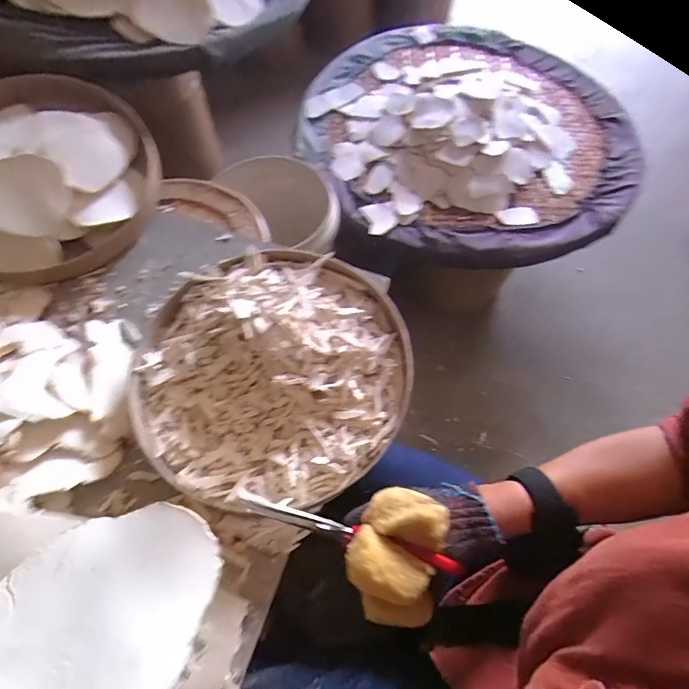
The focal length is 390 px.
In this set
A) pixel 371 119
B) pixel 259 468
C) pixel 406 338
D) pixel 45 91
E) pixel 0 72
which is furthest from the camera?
pixel 371 119

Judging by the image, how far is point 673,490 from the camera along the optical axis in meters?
0.296

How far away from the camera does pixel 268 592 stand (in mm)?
378

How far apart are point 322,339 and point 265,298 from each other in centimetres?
8.0

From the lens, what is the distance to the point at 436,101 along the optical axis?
0.846 metres

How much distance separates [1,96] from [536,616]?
2.701 feet

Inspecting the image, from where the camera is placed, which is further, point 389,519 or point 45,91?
point 45,91

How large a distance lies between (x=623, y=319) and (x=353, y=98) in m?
0.979

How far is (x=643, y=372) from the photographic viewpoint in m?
1.088

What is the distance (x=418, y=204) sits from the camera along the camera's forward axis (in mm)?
861

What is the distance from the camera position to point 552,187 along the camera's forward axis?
0.843 m

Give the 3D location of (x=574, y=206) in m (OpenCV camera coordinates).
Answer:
(0.504, -0.303, 0.848)

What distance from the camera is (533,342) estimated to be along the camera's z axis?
102.4cm

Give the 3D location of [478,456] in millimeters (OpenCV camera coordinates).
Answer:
(325, 271, 940)

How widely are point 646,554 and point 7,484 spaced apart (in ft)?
1.707

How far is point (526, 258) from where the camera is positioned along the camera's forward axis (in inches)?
31.51

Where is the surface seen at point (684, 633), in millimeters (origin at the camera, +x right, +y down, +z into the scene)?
(158, 134, 179)

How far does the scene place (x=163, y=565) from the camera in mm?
262

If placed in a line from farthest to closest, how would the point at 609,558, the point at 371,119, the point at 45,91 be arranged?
the point at 371,119, the point at 45,91, the point at 609,558

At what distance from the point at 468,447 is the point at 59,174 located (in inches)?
36.78

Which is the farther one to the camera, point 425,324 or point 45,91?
point 425,324

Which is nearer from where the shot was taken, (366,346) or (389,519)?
(389,519)

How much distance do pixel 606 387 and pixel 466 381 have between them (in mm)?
403
